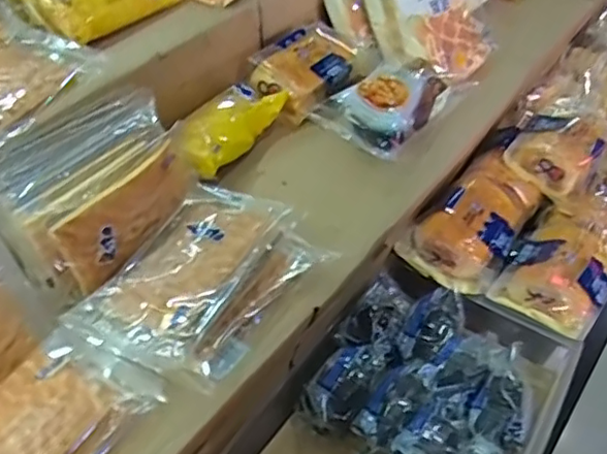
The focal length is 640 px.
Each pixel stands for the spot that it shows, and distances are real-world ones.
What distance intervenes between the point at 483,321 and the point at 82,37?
0.462m

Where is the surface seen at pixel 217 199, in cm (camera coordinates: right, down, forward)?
(-7.2, -2.3, 53.8)

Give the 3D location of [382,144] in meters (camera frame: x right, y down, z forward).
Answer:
(0.074, -0.077, 0.603)

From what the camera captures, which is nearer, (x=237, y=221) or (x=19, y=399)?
(x=19, y=399)

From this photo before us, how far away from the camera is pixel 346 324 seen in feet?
2.001

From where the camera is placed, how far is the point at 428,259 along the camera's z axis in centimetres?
64.3

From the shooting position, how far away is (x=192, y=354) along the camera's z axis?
1.460ft

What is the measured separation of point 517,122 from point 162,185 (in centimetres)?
46.3

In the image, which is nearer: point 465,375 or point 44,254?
point 44,254

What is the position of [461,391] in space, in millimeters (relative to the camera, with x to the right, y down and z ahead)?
(143, 149, 581)

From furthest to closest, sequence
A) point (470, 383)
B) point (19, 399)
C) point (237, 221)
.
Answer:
point (470, 383) > point (237, 221) > point (19, 399)

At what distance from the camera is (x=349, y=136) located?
60.4 centimetres

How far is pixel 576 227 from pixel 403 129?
0.740 ft

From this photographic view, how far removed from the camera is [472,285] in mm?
636

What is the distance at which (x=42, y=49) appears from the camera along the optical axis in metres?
0.547

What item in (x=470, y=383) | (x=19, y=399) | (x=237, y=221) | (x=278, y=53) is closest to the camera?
(x=19, y=399)

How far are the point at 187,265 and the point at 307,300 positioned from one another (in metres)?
0.095

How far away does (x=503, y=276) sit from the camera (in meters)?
0.622

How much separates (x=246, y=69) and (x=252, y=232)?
24.0cm

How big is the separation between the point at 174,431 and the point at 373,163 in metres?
0.309

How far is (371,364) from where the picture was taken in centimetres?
59.9

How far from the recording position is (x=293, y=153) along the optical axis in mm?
606

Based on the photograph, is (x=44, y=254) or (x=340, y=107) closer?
(x=44, y=254)
